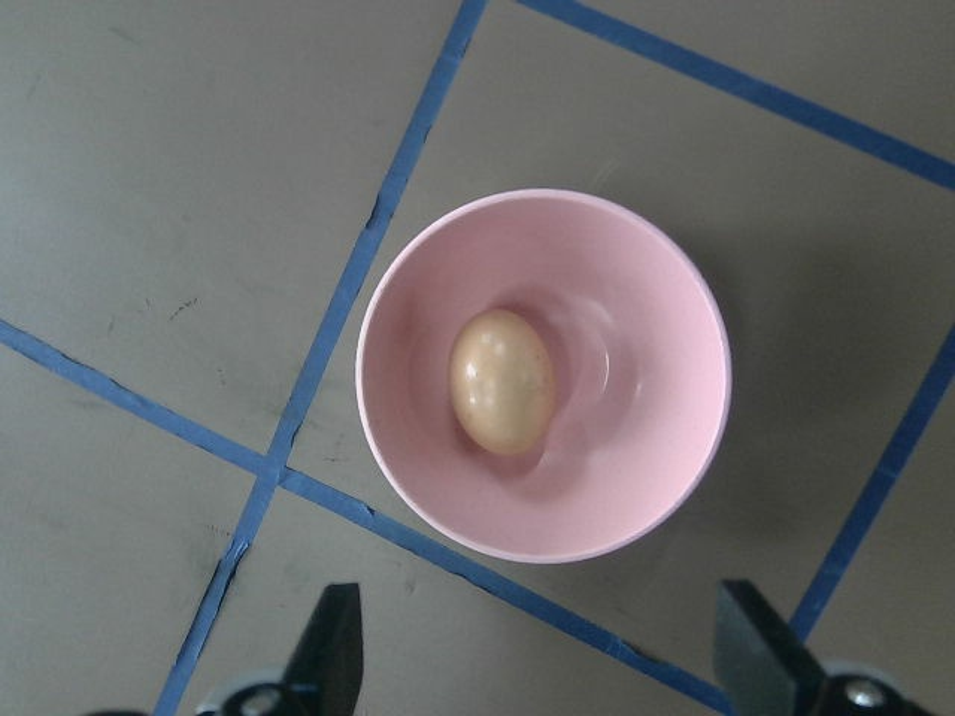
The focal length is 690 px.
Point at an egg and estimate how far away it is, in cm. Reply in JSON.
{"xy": [502, 387], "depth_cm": 27.0}
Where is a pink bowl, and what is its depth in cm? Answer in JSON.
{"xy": [621, 309], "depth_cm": 28.3}
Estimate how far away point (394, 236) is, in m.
0.307
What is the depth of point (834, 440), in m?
0.287
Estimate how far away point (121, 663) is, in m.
0.340
